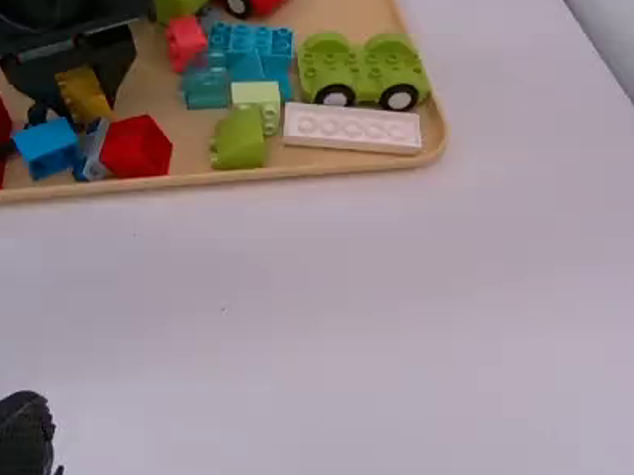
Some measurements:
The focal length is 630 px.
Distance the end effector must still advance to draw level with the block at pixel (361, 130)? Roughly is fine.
34 cm ahead.
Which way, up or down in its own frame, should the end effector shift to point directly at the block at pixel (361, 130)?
Go down.
